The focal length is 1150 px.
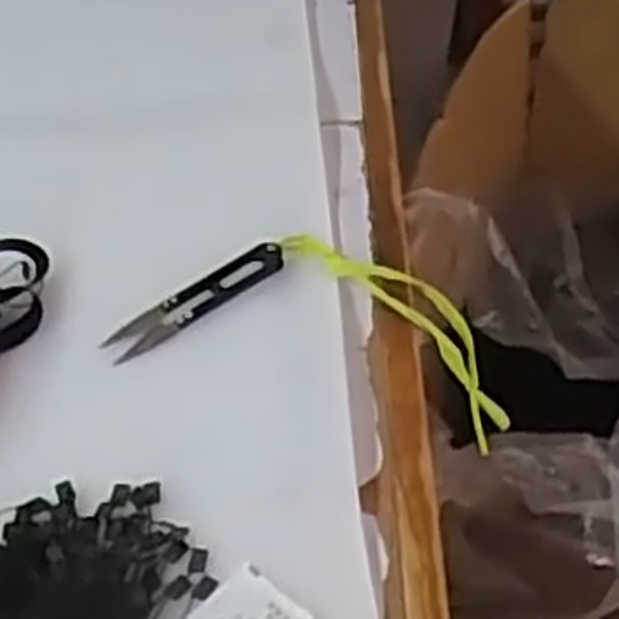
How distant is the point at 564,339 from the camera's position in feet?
3.47

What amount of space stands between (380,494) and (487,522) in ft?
0.64

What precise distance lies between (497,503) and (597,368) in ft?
1.10

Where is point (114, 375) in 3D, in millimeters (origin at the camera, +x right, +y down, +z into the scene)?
(-95, 32, 565)

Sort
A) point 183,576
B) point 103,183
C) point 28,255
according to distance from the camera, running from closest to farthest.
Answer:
point 183,576, point 28,255, point 103,183

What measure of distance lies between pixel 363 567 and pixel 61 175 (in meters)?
0.31

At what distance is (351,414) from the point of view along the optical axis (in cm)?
55.4

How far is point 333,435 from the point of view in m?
0.55

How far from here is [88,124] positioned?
0.69 m

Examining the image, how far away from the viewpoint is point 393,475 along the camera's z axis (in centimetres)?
52.2

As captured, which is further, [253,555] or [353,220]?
[353,220]

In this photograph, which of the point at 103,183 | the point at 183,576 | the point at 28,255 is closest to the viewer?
the point at 183,576

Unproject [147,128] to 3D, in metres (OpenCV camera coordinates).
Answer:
(-0.097, -0.109, 0.683)

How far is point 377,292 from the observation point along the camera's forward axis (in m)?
0.60

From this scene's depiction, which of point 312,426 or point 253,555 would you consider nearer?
point 253,555

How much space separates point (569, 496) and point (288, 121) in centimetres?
27.6

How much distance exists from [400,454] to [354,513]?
3.4 cm

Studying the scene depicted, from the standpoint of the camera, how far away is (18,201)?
66.4 cm

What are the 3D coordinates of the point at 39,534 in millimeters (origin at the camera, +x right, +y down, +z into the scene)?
(-115, 95, 503)

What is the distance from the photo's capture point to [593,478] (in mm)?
690

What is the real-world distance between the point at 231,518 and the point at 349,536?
0.05 meters

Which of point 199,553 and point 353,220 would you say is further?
point 353,220

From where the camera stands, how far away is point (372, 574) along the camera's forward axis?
1.619 ft
